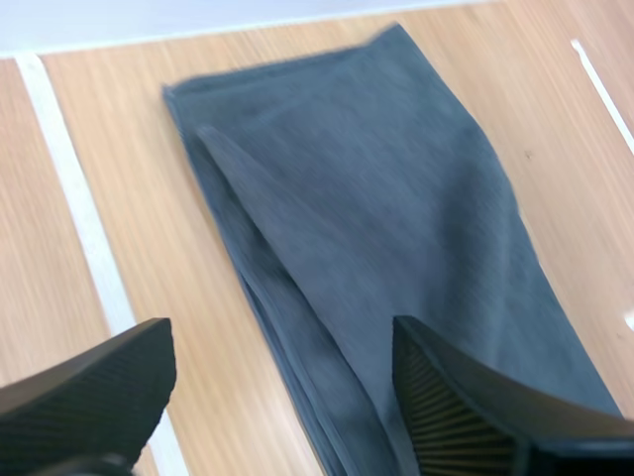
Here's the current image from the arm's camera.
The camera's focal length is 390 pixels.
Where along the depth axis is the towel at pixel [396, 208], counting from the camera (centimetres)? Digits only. 26.0
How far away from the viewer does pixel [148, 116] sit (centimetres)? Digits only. 23.0
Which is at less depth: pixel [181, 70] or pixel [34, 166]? pixel [34, 166]
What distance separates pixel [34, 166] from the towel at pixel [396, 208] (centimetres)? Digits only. 21.4
